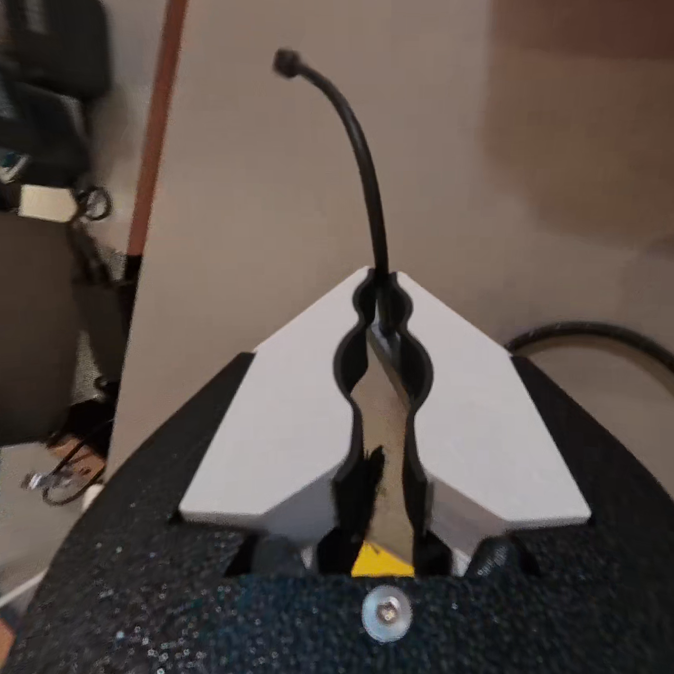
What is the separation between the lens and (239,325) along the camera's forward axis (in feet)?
1.129

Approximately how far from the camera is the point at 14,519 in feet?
1.911

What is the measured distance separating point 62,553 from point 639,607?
0.077 metres

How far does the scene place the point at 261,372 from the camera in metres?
0.093

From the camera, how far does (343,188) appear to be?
0.277 meters

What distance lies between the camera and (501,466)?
0.228 ft

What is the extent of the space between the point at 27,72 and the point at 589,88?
0.383 metres

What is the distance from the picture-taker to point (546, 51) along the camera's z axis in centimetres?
20.4

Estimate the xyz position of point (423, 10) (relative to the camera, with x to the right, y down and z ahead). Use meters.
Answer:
(0.051, -0.188, 0.232)

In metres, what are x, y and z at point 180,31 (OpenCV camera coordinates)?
(-0.115, -0.231, 0.326)

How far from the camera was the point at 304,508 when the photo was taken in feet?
0.227

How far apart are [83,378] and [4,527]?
0.816 ft

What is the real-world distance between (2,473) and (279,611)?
66.9 centimetres

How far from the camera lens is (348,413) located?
8.2 centimetres

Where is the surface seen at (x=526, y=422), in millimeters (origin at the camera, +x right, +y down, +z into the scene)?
(36, 16, 76)

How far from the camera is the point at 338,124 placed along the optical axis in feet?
0.889
